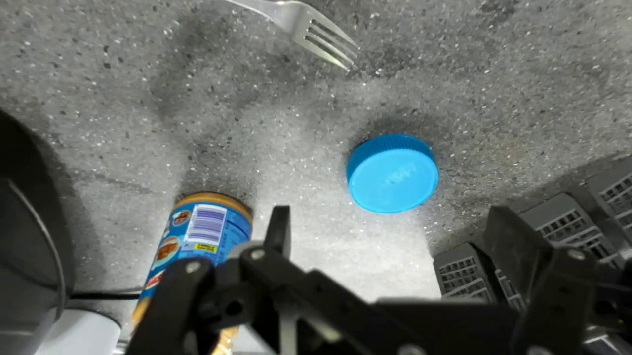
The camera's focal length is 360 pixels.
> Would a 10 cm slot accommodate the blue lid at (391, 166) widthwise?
Yes
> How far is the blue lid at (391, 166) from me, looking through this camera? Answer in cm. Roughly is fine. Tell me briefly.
The blue lid at (391, 166) appears at a camera distance of 27 cm.
